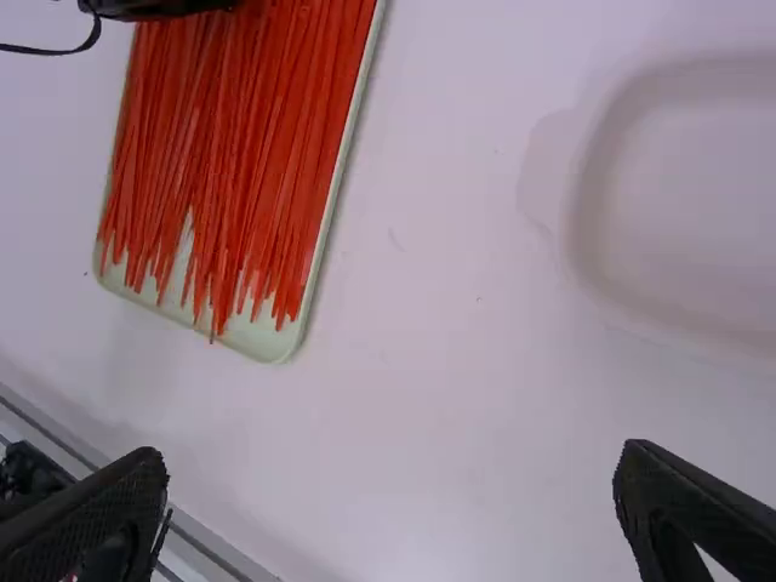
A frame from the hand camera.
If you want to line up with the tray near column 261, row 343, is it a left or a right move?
Left.
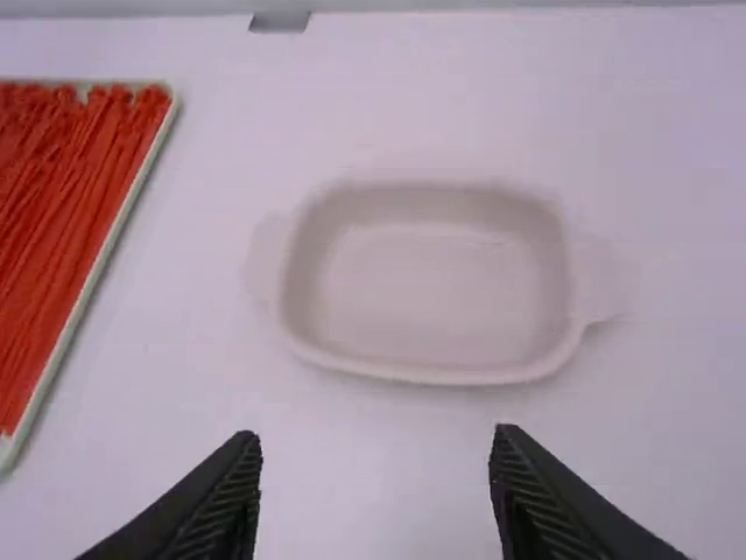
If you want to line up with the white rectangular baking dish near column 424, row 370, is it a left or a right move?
Right.
